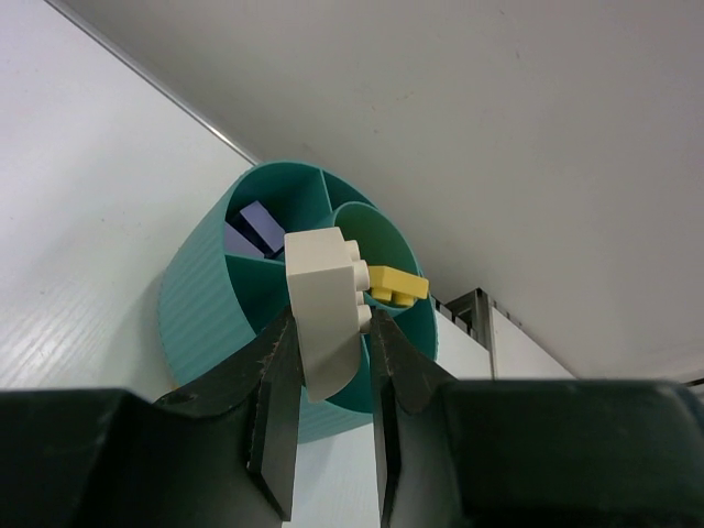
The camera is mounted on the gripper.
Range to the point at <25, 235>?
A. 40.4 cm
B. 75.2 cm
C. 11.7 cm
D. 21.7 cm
D.
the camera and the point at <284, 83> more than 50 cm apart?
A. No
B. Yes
A.
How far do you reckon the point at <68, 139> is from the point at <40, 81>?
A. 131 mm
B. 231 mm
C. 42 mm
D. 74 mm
C.
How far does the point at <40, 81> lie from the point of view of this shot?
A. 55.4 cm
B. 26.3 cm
B.
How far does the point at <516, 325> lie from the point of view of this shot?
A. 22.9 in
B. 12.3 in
A.
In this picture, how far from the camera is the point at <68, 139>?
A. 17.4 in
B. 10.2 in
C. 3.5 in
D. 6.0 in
B.
